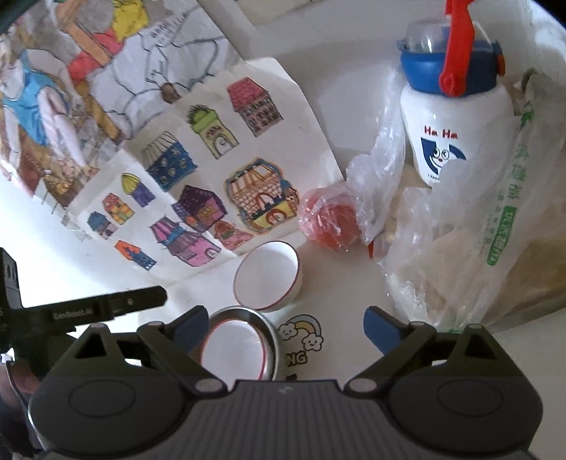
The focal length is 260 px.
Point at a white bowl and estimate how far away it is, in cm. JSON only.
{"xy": [268, 280], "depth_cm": 32.9}
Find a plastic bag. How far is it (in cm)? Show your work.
Position in the image: (327, 211)
Endpoints: (323, 188), (332, 249)
Size in the image = sqrt((332 - 323)^2 + (249 - 188)^2) = 62 px
True size ≈ 6.3 cm
Distance from the camera = focal length * true size / size in the image = 260 * 6.3 / 62 = 26.4 cm
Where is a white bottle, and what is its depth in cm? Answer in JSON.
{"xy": [445, 128], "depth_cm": 15.8}
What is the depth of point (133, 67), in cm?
17.6
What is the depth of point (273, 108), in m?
0.23
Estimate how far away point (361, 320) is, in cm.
24.1
